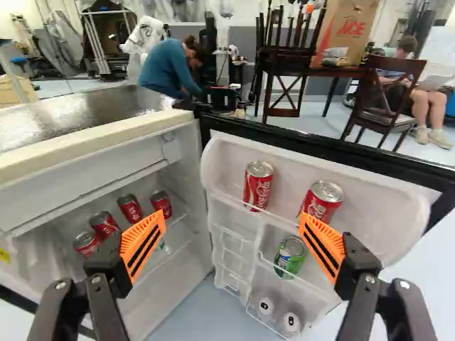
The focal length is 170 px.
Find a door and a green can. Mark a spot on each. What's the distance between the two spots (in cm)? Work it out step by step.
Door: at (387, 234), depth ≈ 26.4 cm
Green can: at (290, 256), depth ≈ 38.5 cm
Gap in the image plane ≈ 14.5 cm
Depth gap = 38.5 - 26.4 = 12.1 cm
Total distance = √(gap in the image plane² + depth gap²) = √(14.5² + 12.1²) = 18.9 cm
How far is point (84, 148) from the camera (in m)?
0.263
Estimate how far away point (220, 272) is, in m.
0.670
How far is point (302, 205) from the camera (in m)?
0.320
